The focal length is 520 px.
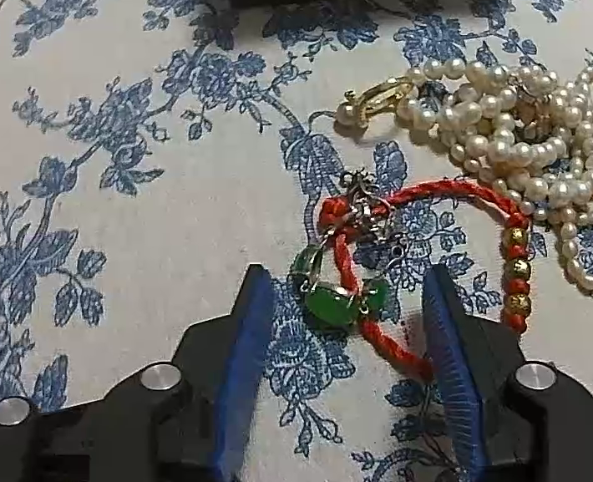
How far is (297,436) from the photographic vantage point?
120 millimetres

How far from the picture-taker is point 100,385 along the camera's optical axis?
0.122 m

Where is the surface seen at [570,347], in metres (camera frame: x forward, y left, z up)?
(0.132, -0.077, -0.034)

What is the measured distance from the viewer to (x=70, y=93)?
6.42 inches

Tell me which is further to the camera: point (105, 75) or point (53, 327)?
point (105, 75)

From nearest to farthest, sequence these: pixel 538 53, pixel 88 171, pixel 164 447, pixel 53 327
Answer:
pixel 164 447
pixel 53 327
pixel 88 171
pixel 538 53

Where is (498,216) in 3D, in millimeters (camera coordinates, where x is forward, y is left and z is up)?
(151, -62, 6)

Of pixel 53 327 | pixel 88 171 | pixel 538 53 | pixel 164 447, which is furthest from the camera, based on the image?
pixel 538 53

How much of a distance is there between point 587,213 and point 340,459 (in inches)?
4.30

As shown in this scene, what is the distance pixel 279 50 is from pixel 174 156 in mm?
58

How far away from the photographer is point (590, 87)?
0.182 metres

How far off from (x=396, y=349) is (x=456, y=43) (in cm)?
12.7

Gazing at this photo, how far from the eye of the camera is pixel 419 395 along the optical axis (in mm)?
126

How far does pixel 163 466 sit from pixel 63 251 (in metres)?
0.085

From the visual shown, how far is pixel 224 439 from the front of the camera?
0.078 m

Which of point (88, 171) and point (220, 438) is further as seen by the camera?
point (88, 171)

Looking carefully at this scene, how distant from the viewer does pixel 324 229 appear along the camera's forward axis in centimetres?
14.5

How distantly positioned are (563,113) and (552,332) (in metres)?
0.077

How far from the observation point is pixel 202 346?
0.096 metres

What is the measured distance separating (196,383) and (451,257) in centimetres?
8.7

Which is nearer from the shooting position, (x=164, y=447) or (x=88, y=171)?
(x=164, y=447)

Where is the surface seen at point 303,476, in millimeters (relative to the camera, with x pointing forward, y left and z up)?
(116, 0, -57)

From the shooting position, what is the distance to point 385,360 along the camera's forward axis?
13.0 cm
